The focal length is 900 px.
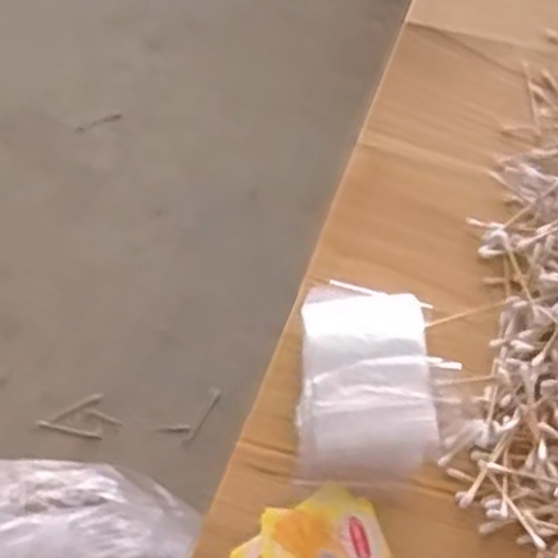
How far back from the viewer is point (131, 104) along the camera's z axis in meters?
1.336

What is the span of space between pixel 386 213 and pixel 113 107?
82.0 cm

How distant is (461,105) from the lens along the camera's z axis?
24.91 inches

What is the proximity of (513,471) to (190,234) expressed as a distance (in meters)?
0.809

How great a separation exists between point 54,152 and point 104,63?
19.6 centimetres

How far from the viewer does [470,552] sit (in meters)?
0.459

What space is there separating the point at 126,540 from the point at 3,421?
1.011 feet

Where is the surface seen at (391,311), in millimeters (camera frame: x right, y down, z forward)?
(66, 19, 519)

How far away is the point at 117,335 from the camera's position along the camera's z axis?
1.126 meters

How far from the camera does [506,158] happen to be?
0.598 metres

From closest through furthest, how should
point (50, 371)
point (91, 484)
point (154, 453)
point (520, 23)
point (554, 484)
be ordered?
1. point (554, 484)
2. point (520, 23)
3. point (91, 484)
4. point (154, 453)
5. point (50, 371)

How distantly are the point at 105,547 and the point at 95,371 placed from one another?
0.322m

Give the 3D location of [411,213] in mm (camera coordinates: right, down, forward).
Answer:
(86, -42, 583)

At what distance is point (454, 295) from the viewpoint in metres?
0.548

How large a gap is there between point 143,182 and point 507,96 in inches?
27.78

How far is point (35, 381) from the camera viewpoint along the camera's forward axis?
1.084 metres

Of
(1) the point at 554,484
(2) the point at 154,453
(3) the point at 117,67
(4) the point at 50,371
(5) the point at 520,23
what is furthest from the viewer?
(3) the point at 117,67

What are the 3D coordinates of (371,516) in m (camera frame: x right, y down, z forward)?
(0.049, 0.128, 0.471)

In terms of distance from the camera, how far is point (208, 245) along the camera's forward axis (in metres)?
1.223

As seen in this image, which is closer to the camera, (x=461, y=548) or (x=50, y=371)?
(x=461, y=548)

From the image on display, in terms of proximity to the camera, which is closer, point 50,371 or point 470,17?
point 470,17

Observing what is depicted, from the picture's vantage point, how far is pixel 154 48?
1.380m

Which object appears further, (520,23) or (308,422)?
(520,23)
